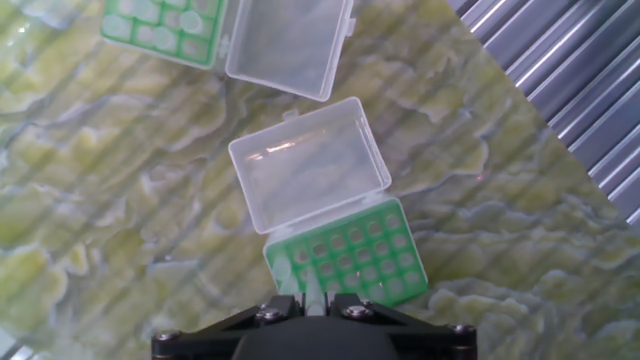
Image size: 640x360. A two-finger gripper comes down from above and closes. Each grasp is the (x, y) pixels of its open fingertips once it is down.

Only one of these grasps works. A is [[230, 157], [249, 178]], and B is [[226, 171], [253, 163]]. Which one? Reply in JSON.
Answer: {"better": "B", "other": "finger_hits_object"}

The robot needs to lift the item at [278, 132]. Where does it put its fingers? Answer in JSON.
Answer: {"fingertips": [[286, 110], [299, 143]]}

